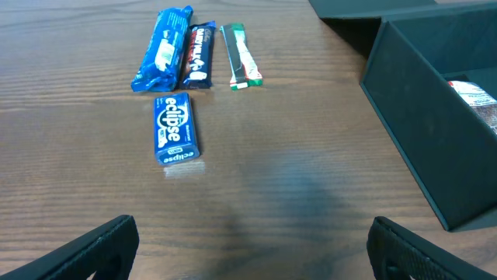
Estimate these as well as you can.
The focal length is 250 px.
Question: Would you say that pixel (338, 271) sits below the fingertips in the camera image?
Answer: Yes

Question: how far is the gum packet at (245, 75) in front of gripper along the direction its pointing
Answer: About 9.4 inches

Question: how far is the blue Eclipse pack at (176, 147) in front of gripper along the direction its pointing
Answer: About 5.4 inches

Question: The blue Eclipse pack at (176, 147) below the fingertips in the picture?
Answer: No

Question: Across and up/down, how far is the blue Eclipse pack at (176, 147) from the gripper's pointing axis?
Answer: 2.7 inches left; 1.4 inches down

